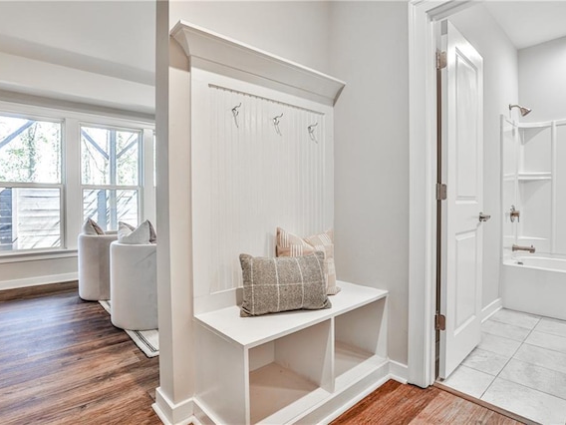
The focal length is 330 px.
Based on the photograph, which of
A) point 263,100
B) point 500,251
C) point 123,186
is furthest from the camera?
point 123,186

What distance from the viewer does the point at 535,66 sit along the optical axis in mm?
3577

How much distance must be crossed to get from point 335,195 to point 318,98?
0.65 metres

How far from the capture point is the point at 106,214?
4.71 metres

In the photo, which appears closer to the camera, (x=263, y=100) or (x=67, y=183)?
(x=263, y=100)

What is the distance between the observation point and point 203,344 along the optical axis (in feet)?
4.99

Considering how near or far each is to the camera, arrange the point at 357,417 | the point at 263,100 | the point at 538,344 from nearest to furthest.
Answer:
the point at 357,417 → the point at 263,100 → the point at 538,344

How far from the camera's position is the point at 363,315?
2.08m

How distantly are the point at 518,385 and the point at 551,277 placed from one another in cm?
151

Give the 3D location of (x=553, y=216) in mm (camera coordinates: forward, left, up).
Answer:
(3447, -2837, -47)

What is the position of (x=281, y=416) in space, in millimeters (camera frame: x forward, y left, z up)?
(1426, 7, -891)

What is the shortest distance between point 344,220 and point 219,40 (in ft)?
4.26

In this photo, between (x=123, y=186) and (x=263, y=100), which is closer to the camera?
(x=263, y=100)

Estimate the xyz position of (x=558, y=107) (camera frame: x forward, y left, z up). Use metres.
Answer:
(3.46, -2.90, 1.11)

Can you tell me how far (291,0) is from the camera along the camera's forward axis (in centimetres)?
204

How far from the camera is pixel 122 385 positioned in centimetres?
185

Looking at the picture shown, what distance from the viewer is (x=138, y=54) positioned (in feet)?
11.8

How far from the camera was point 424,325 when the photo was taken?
1.78 m

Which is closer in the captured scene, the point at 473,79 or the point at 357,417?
the point at 357,417

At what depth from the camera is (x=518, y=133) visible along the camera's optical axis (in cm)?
358

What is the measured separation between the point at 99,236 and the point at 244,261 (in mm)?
2613

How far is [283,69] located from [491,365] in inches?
86.4

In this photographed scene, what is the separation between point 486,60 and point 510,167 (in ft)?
3.68
